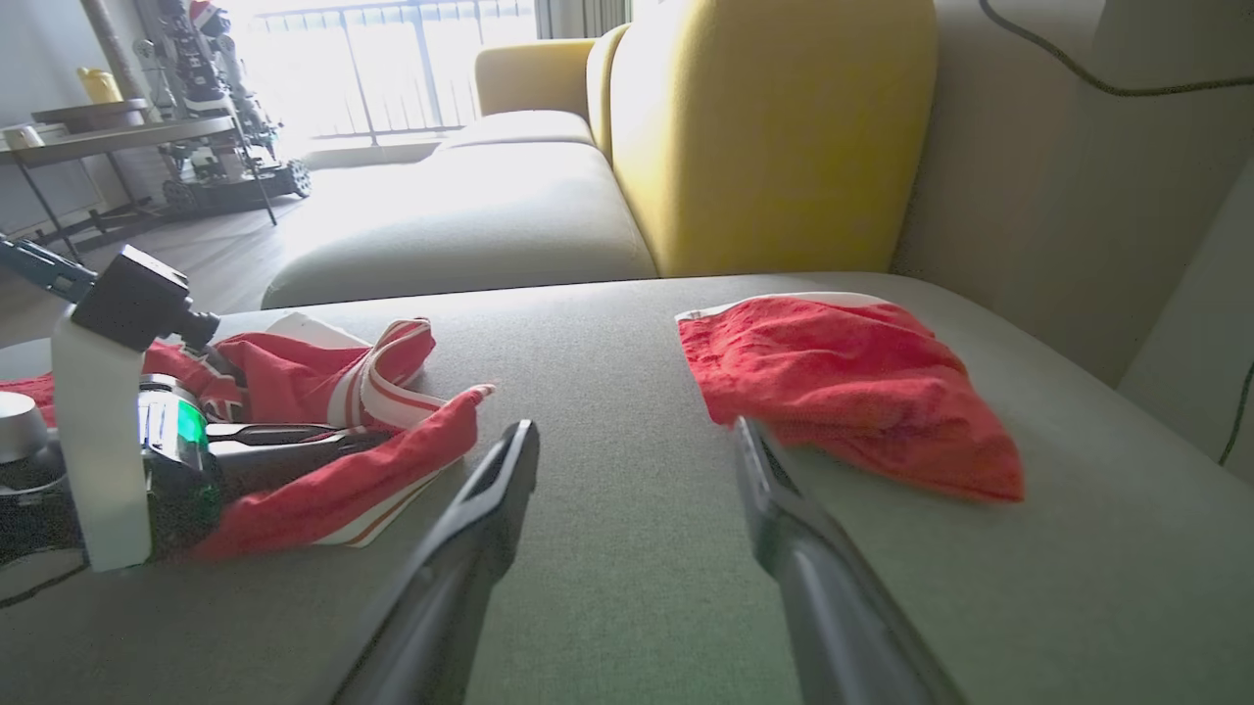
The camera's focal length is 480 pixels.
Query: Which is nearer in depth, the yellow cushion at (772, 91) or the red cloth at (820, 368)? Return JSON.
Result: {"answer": "red cloth"}
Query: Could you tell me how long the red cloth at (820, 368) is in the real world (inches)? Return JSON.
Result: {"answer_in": 7.5}
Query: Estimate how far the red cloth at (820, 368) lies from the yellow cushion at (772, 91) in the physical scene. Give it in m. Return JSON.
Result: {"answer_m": 0.442}
